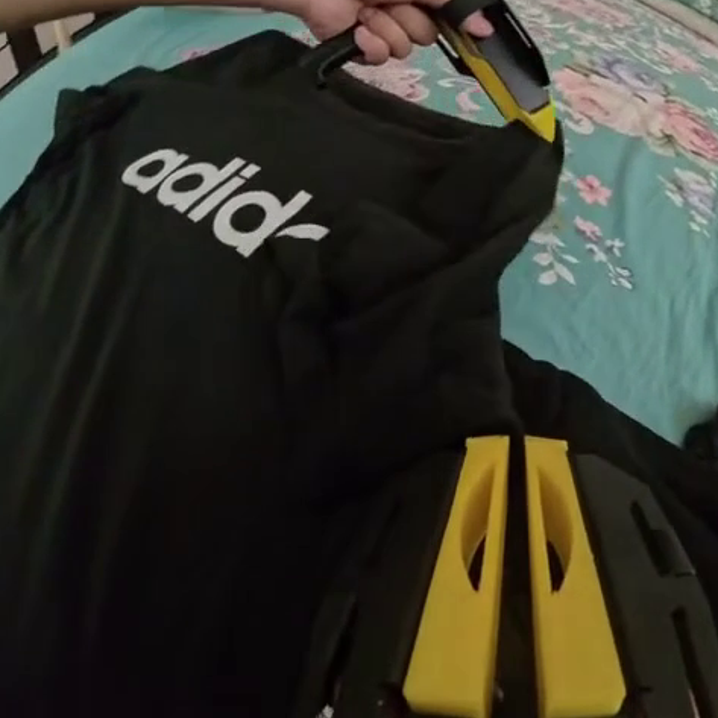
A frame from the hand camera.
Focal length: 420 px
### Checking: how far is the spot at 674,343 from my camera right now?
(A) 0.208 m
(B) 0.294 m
(B) 0.294 m

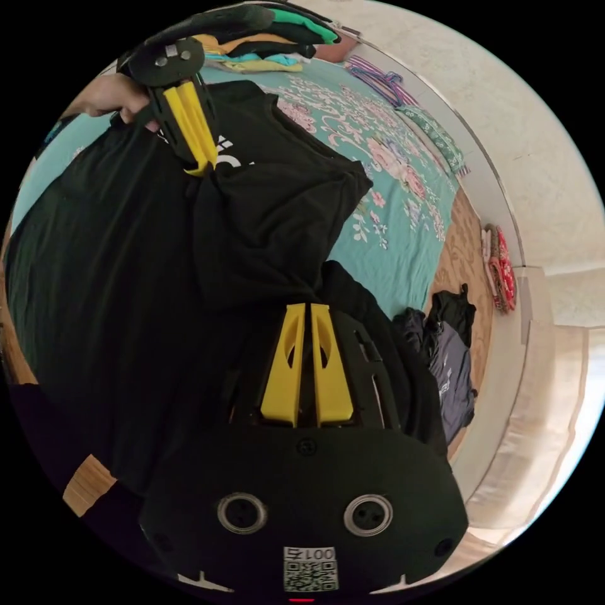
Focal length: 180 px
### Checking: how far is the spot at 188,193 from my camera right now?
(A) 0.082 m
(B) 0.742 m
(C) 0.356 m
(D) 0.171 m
(D) 0.171 m

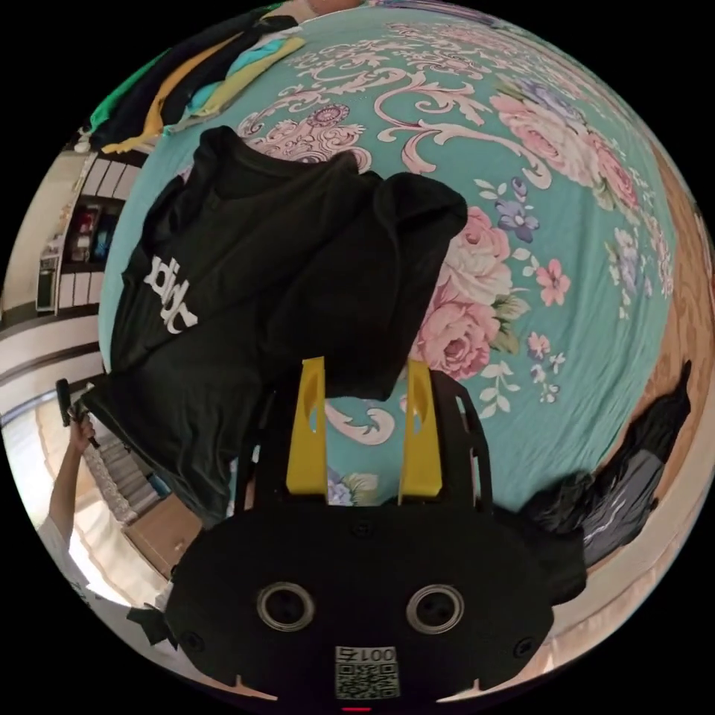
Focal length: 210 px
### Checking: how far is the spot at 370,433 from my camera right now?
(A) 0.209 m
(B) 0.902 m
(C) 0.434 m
(A) 0.209 m

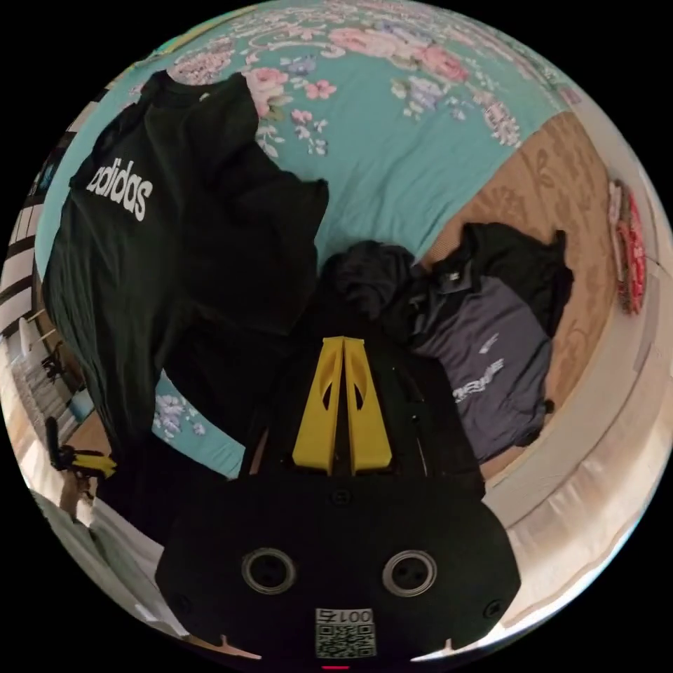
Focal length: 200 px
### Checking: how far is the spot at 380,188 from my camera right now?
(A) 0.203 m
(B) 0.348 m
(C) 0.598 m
(A) 0.203 m

